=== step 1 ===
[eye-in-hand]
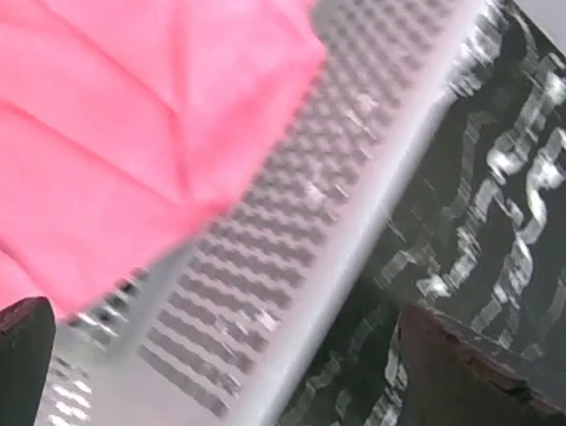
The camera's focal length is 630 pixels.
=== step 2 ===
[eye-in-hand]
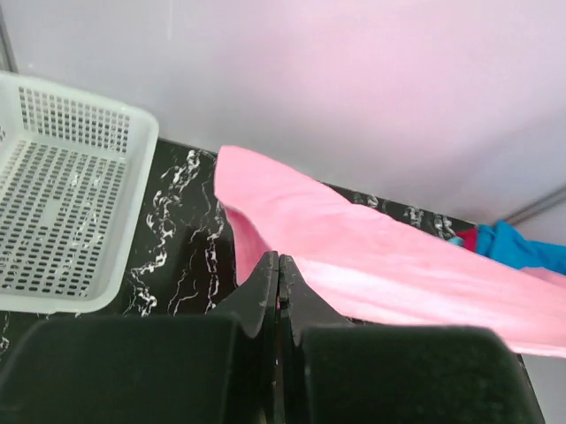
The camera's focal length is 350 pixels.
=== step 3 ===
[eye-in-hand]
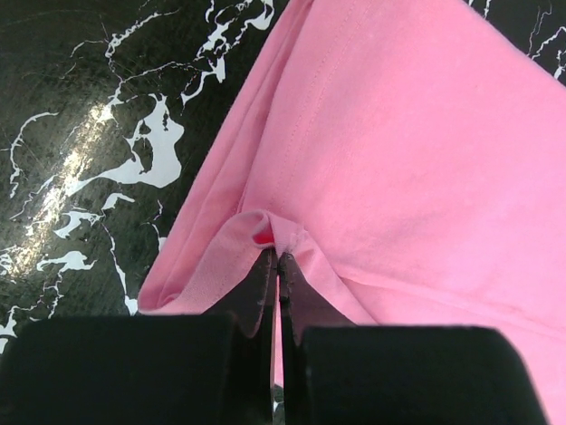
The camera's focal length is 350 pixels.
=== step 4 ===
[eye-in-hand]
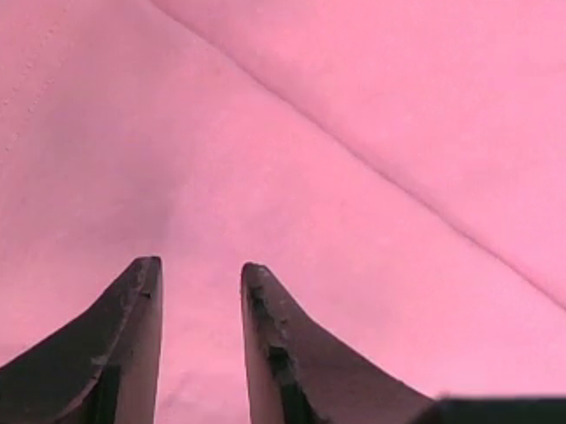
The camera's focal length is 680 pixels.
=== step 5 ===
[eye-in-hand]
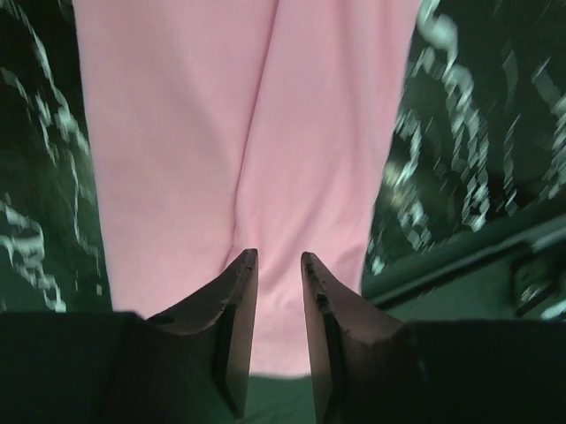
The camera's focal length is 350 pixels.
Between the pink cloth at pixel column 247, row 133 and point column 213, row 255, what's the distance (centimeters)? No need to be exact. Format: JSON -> {"answer_cm": 9}
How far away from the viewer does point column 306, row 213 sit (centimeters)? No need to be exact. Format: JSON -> {"answer_cm": 26}
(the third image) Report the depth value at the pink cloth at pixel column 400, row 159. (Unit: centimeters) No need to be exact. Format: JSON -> {"answer_cm": 18}
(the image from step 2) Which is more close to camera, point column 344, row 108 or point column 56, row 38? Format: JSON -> {"answer": "point column 56, row 38"}
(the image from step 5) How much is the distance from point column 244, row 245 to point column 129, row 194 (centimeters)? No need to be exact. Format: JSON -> {"answer_cm": 9}
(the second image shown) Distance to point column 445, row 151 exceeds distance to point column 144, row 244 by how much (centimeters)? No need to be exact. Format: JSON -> {"answer_cm": 16}
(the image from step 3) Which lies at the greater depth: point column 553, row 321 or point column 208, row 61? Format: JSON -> {"answer": "point column 553, row 321"}
